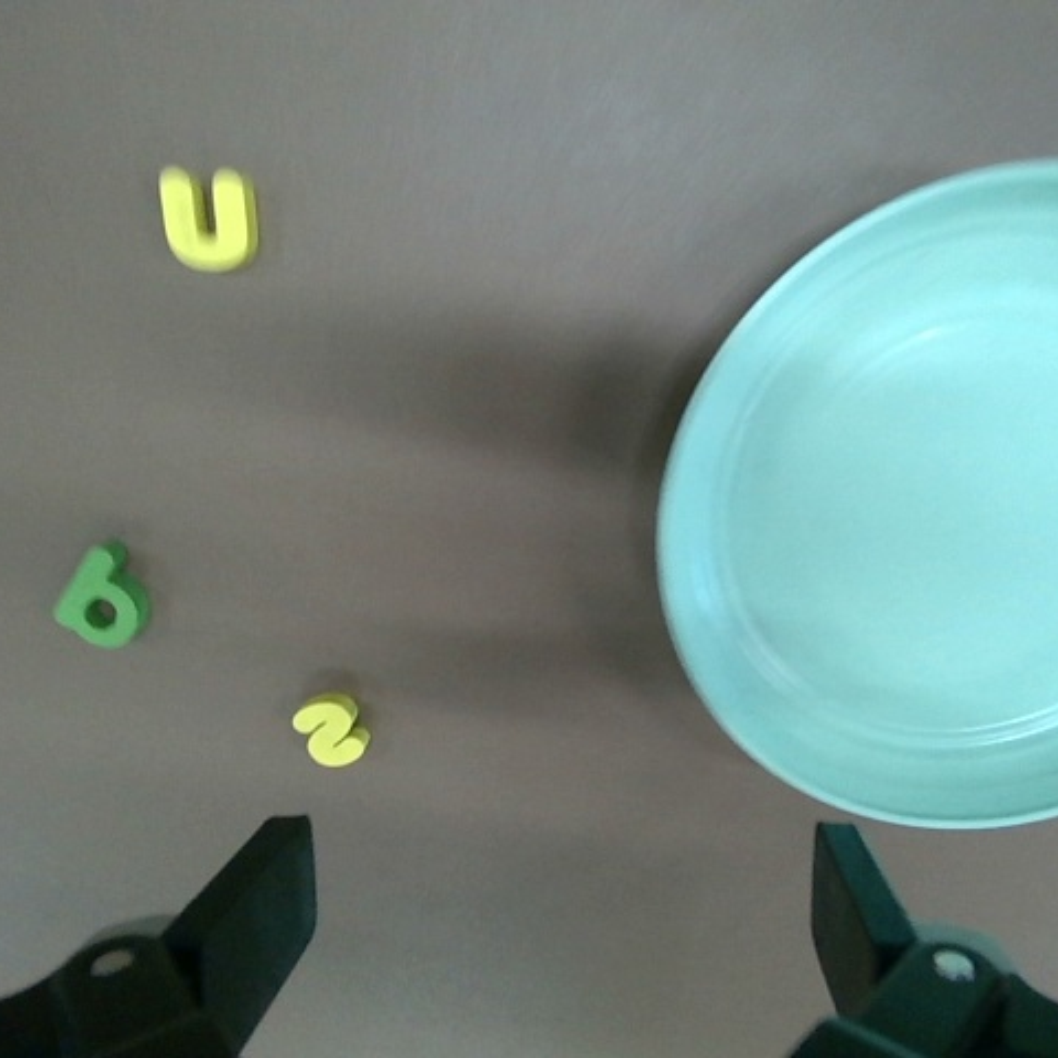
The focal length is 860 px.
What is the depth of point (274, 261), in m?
0.247
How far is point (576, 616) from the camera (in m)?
0.282
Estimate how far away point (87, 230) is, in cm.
24.4
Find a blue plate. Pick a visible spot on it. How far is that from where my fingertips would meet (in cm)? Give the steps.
Where the fingertips would meet: pixel (573, 843), depth: about 16.4 cm
Blue plate: pixel (992, 519), depth: about 26.3 cm
Ahead = object depth - fingertip depth = 26.3 - 16.4 = 9.9 cm
Right of the fingertips: about 12.3 cm
Down from the fingertips: about -6.4 cm
Straight-line distance = sqrt(ahead^2 + right^2 + down^2) = sqrt(9.9^2 + 12.3^2 + (-6.4)^2) = 17.0 cm
